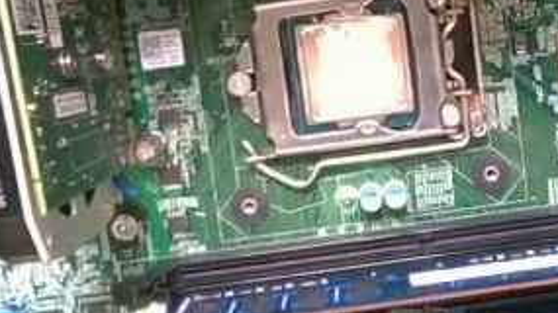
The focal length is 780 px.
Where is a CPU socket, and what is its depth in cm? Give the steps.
Pixel: (367, 73)
Opposite edges: (242, 101), (478, 63)
Apparent size = sqrt((478 - 242)**2 + (101 - 63)**2) = 239 px
Real size ~ 7.2 cm
Depth = focal length * real size / apparent size = 780 * 7.2 / 239 = 23.5 cm
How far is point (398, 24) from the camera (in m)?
0.230
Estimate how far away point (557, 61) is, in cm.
23.7
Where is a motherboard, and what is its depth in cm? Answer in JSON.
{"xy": [310, 4], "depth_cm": 23.0}
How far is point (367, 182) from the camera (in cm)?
23.8
